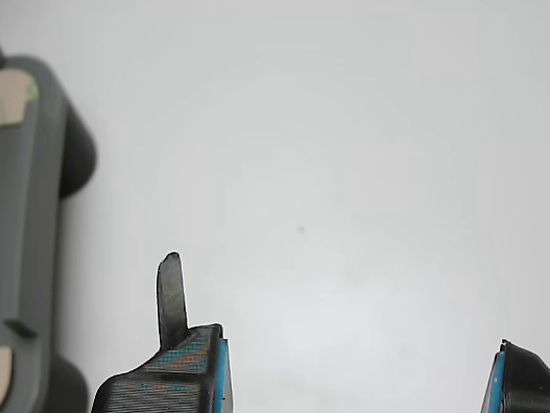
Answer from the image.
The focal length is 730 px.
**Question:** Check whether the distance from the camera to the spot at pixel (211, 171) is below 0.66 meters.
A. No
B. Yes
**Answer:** B. Yes

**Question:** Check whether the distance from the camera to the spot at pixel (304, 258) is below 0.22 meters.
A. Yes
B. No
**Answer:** B. No

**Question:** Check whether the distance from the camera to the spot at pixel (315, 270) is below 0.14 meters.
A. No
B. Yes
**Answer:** A. No

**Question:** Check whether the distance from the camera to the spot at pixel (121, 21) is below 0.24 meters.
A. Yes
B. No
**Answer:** B. No

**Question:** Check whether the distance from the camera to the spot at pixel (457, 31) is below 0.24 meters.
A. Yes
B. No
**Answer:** B. No

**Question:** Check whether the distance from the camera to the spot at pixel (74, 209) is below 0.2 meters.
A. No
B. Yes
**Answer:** A. No

